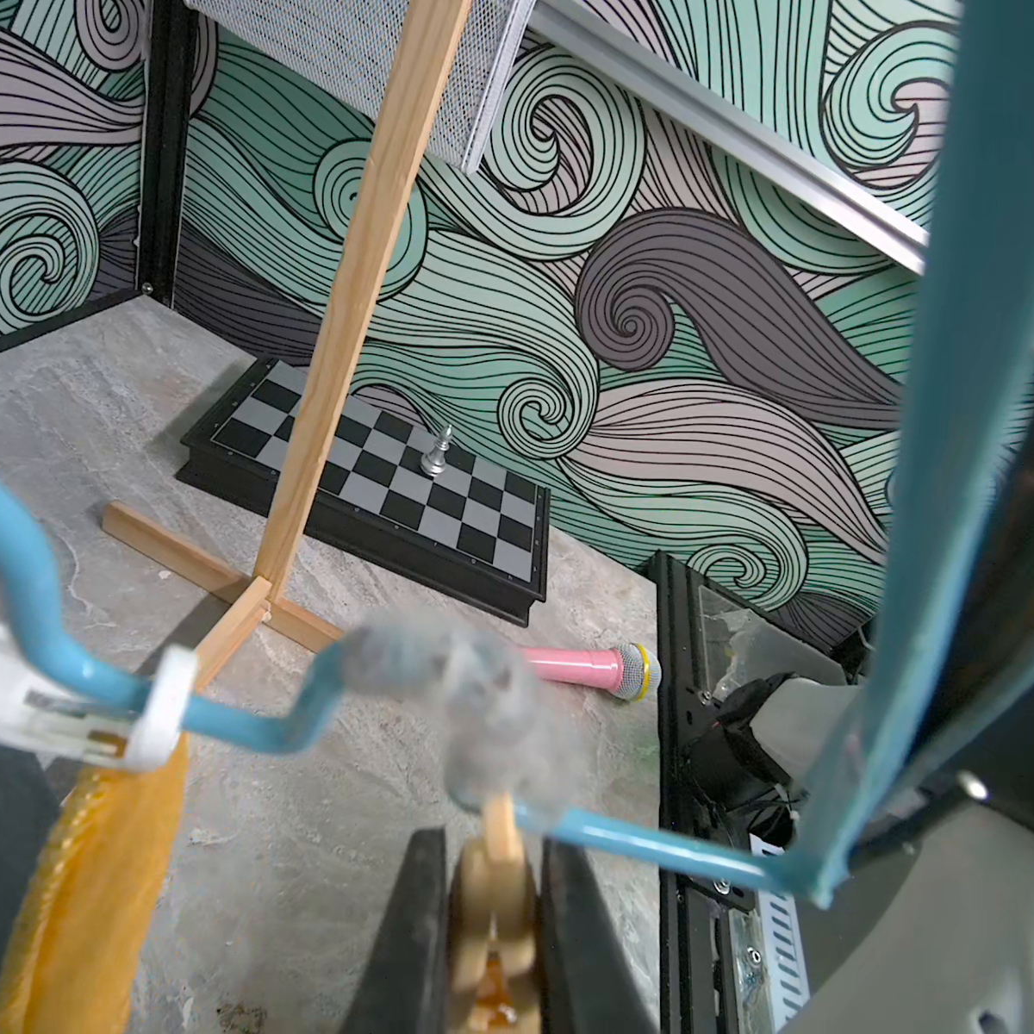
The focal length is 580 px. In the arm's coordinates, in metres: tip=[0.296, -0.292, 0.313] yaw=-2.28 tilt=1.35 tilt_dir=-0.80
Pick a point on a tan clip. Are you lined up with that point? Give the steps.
Tan clip: pixel (496, 905)
Where the gripper would land, going straight down: below the picture
Offset right in the picture ≈ -0.005 m
Offset up in the picture ≈ -0.012 m (measured parallel to the ground, though from here the point appears above the landing spot)
Picture right, in the arm's axes = (cos(yaw), sin(yaw)) = (cos(-2.28), sin(-2.28)) = (-0.651, -0.759)
Picture up, in the arm's axes = (-sin(yaw), cos(yaw)) = (0.759, -0.651)
Move = offset right × picture right + offset up × picture up = -0.005 × (-0.651, -0.759) + (-0.012) × (0.759, -0.651) = (-0.006, 0.012) m
New position = tip + move = (0.296, -0.292) + (-0.006, 0.012) = (0.290, -0.280) m
Distance to move = √((-0.006)² + 0.012²) = 0.013 m
Lined up (within 0.02 m)? 0.013 < 0.02, so yes
